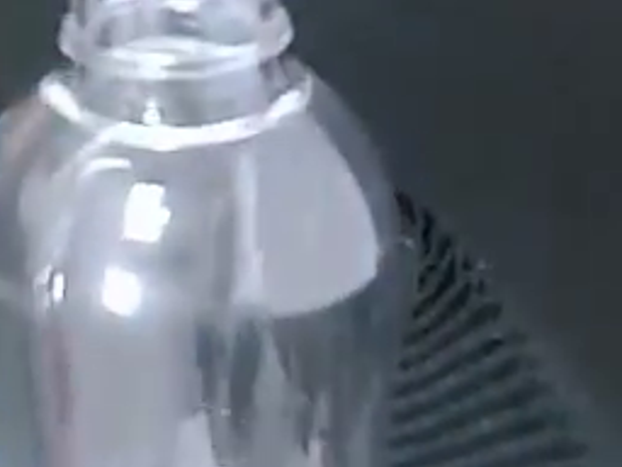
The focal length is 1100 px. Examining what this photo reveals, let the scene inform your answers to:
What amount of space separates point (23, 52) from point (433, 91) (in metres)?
0.08

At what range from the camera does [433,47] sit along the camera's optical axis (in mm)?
226

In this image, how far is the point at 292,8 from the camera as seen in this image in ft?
0.71

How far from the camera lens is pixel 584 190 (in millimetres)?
238

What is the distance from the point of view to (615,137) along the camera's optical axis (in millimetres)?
238

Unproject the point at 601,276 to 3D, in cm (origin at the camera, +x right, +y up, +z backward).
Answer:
(6.1, -0.8, -24.2)

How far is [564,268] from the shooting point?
0.24 meters

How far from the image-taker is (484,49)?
0.751 feet

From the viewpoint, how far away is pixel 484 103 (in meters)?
0.23

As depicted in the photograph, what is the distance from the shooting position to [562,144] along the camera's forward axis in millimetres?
236

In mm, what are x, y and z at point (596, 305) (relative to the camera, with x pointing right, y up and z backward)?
(60, -14, -242)

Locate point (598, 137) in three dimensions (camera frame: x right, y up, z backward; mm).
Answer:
(60, 20, -238)

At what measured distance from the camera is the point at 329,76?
22.1cm
